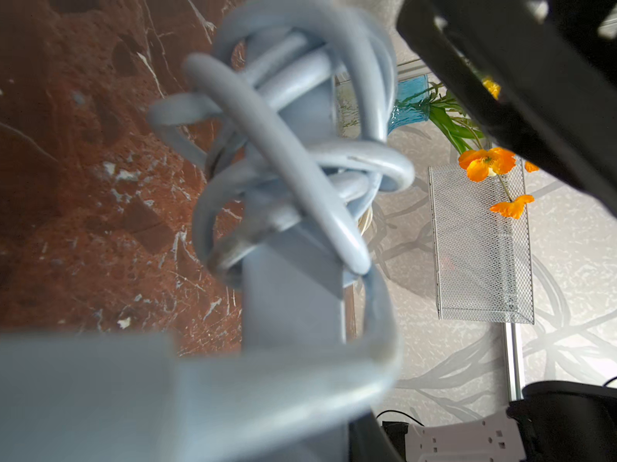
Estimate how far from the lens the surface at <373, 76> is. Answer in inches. 2.5 in.
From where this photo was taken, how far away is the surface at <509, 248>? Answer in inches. That's 26.0 in.
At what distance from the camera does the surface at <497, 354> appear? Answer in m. About 0.695 m.
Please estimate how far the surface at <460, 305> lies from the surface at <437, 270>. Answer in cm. Looks like 10.7 cm.
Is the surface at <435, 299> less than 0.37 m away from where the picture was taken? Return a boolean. False
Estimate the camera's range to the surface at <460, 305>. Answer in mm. Approximately 692 mm.
